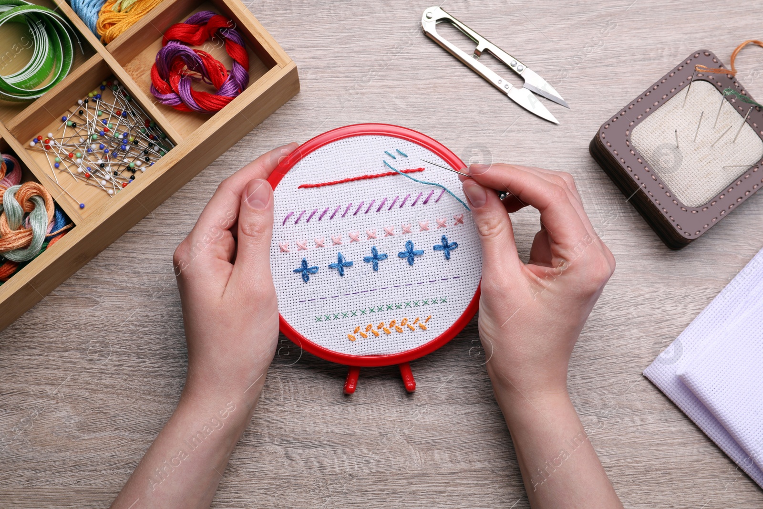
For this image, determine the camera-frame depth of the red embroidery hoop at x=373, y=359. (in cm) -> Looks like 35.7 cm.
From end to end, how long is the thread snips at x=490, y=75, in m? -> It's 0.112 m long.
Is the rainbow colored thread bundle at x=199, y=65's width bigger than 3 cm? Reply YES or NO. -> YES
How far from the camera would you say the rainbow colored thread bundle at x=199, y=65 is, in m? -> Roughly 0.376 m from the viewpoint.
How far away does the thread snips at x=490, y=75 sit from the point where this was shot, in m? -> The camera is 0.396 m from the thread snips at x=490, y=75.
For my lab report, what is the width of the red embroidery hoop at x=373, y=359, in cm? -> 11.9 cm
